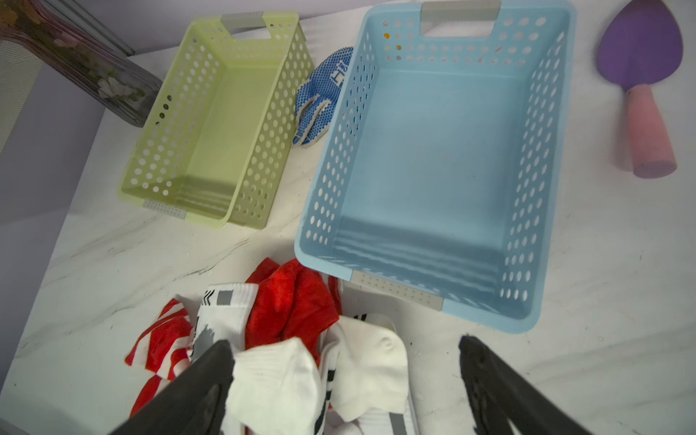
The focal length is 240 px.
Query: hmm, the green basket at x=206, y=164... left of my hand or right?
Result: left
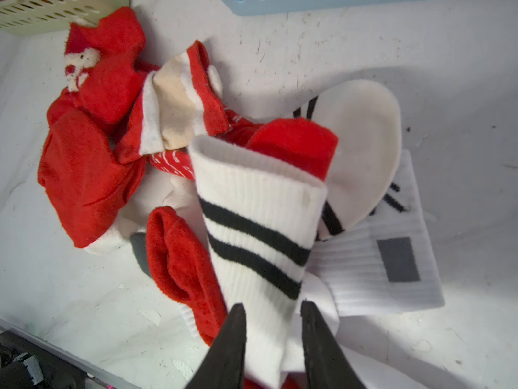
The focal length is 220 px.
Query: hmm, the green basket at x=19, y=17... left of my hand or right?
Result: left
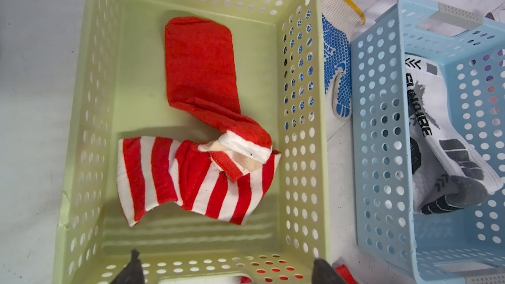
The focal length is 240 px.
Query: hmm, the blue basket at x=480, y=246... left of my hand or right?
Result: right
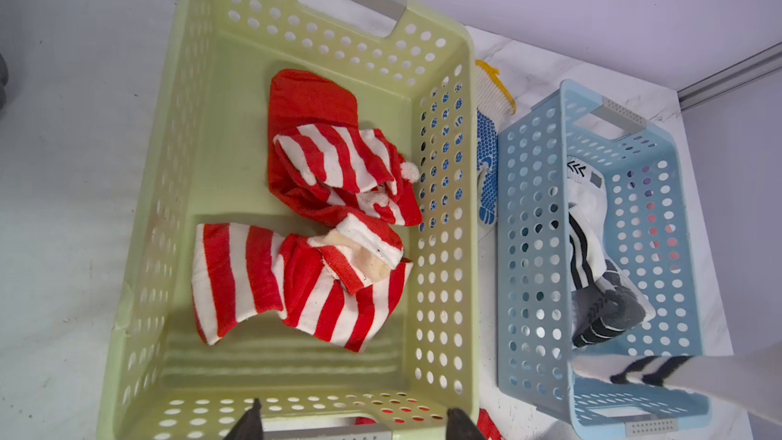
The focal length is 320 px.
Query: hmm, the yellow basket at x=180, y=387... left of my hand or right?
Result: left
